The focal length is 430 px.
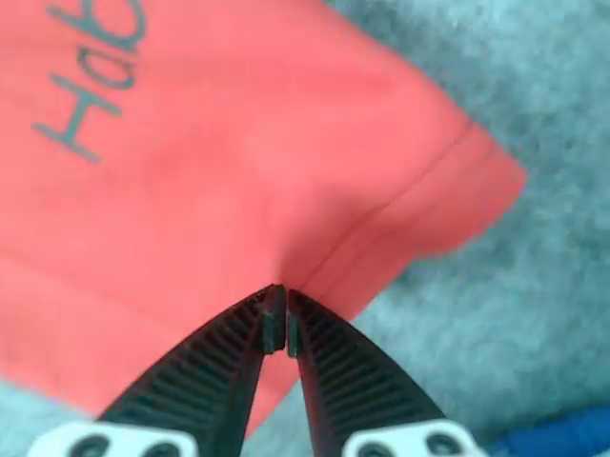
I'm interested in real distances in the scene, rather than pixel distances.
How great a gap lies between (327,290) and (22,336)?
9.9 cm

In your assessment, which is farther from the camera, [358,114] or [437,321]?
[437,321]

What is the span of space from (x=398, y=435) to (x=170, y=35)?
0.09m

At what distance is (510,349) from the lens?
136 mm

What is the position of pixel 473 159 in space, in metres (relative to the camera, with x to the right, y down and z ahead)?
(0.037, -0.016, 0.102)

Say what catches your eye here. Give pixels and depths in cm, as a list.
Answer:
- red shirt [238, 189]: 11.2 cm

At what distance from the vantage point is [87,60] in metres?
0.10

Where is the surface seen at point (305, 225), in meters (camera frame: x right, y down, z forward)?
(-0.002, -0.001, 0.115)

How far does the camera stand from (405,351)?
0.456ft

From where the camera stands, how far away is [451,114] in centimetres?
9.9

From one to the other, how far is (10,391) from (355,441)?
5.87 inches

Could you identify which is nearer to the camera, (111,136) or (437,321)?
(111,136)

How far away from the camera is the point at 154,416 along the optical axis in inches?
3.15

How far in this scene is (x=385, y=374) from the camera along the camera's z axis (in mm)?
93

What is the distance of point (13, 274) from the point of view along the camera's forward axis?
0.13 meters

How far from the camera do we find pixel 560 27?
0.09 metres

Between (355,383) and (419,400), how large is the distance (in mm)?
14

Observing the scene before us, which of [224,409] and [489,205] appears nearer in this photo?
[224,409]
